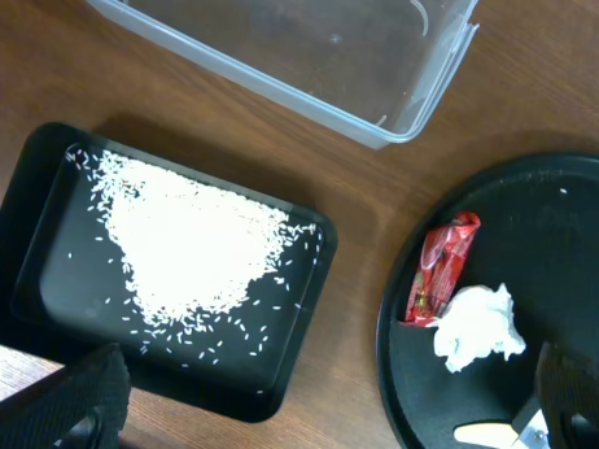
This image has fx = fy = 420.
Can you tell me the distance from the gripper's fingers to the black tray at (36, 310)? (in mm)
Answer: The black tray at (36, 310) is located 387 mm from the end effector's fingertips.
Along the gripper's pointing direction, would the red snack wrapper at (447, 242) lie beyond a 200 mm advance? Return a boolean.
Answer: true
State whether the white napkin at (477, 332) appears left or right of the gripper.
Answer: To bring the tool in line with the white napkin at (477, 332), nudge it right.
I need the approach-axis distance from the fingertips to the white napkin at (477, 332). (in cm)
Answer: To be level with the white napkin at (477, 332), the gripper must still advance 21.7 cm.
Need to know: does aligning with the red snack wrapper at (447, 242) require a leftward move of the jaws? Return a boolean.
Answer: false
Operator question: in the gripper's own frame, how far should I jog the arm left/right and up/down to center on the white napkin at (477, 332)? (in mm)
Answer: The alignment correction needed for the white napkin at (477, 332) in the gripper's own frame is 125 mm right and 183 mm down.
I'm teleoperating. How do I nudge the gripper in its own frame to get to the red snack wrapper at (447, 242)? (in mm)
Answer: Measured from the fingertips in the gripper frame, the red snack wrapper at (447, 242) lies 98 mm right, 111 mm down and 251 mm forward.
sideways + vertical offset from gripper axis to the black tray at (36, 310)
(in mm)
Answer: In the gripper's own frame, pointing the fingers straight at the black tray at (36, 310) calls for a shift of 267 mm left and 167 mm down.
